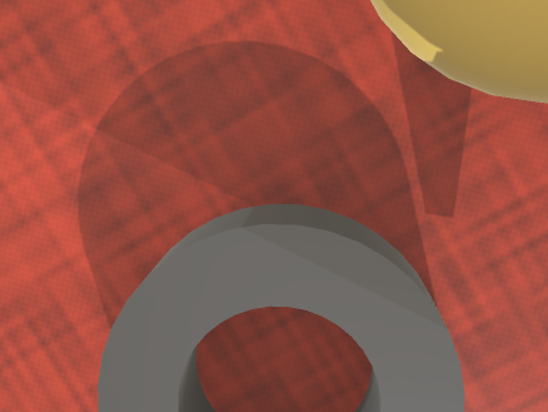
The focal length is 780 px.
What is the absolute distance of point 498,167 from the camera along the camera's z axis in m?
0.134

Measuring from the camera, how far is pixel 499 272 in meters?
0.137

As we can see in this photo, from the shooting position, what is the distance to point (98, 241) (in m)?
0.141

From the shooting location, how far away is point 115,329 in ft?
0.403

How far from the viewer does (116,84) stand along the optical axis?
0.445ft

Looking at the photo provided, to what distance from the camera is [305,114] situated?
13.5 centimetres

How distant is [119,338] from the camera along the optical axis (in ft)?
0.404

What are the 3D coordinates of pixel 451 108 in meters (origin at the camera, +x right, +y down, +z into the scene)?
(0.030, -0.017, 0.133)

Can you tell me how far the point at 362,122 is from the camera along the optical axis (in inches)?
5.29

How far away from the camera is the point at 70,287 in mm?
142
